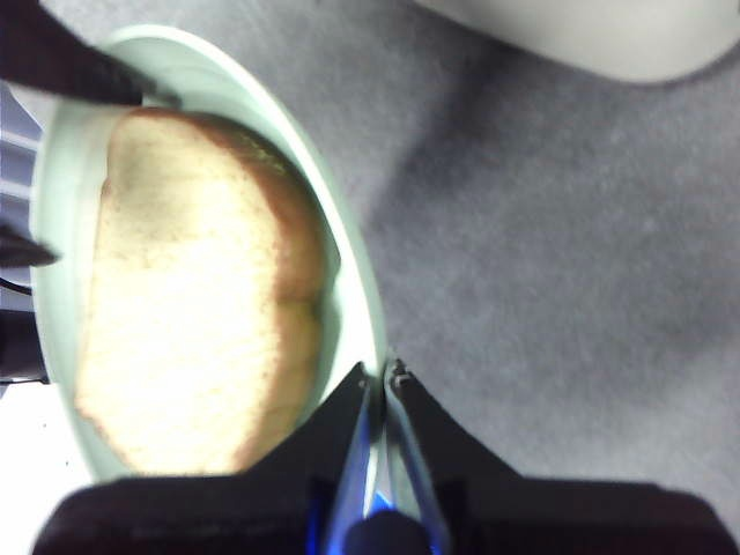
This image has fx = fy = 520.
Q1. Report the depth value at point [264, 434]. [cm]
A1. 16.3 centimeters

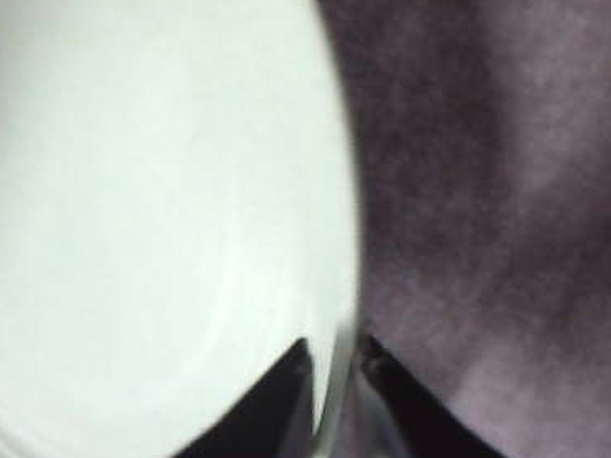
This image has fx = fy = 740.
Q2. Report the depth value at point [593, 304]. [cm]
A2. 12.8 centimeters

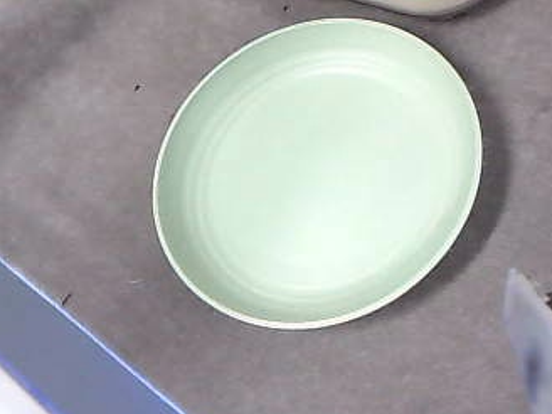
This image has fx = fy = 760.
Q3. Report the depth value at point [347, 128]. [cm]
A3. 46.0 centimeters

